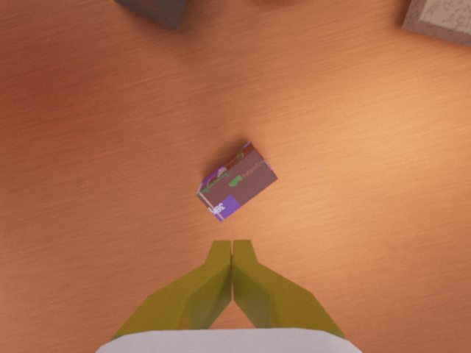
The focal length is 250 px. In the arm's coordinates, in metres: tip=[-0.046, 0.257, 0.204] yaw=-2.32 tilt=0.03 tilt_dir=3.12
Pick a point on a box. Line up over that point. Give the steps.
Box: at (235, 182)
Going straight down, the gripper lands at: (232, 182)
Offset right in the image ≈ 0.003 m
Offset up in the image ≈ 0.000 m
Image right, in the arm's axes = (cos(yaw), sin(yaw)) = (cos(-2.32), sin(-2.32)) = (-0.681, -0.732)
Image up, in the arm's axes = (-sin(yaw), cos(yaw)) = (0.732, -0.681)
Move = offset right × image right + offset up × image up = 0.003 × (-0.681, -0.732) + 0.000 × (0.732, -0.681) = (-0.002, -0.002) m
Goal = tip + move = (-0.046, 0.257) + (-0.002, -0.002) = (-0.048, 0.255) m
Length of the move = √((-0.002)² + (-0.002)²) = 0.003 m
Already lined up (within 0.02 m)? 0.003 < 0.02, so yes
